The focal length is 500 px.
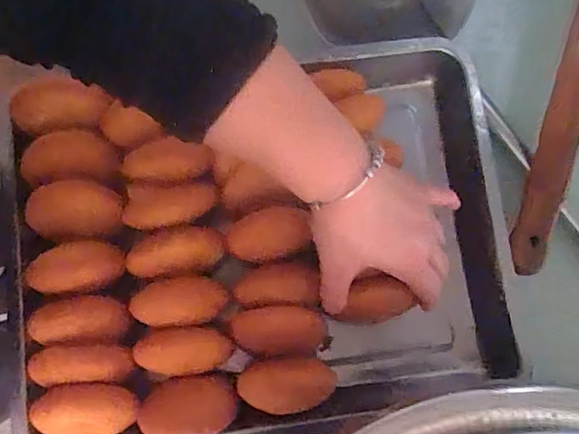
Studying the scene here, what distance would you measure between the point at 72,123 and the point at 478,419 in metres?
0.40

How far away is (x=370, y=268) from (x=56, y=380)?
26.3cm

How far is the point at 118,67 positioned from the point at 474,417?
1.046 ft

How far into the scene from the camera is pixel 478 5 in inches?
21.35

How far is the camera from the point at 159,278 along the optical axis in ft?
1.43

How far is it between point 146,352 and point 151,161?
163 mm

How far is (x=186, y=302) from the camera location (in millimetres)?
428

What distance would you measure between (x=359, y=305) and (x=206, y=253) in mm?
139

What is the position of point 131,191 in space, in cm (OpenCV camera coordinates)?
(-13.6, -2.2, 43.4)

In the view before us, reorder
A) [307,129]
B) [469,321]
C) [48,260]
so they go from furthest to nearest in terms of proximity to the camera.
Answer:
[469,321], [48,260], [307,129]

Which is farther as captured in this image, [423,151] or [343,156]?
[423,151]

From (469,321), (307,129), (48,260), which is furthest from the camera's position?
(469,321)

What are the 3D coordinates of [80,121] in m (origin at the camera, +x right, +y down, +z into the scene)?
(-0.185, -0.084, 0.444)

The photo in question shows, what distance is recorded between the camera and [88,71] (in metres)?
0.32

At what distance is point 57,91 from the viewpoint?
42.8 centimetres

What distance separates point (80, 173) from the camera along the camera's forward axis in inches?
17.21

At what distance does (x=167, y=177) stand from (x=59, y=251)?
108 mm

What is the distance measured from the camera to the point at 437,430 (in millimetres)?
326

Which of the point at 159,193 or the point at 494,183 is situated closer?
the point at 159,193

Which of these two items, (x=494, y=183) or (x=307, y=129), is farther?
(x=494, y=183)

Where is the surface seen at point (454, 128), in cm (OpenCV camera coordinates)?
(16.6, -8.9, 50.5)

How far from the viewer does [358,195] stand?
347 millimetres

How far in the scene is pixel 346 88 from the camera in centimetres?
44.3
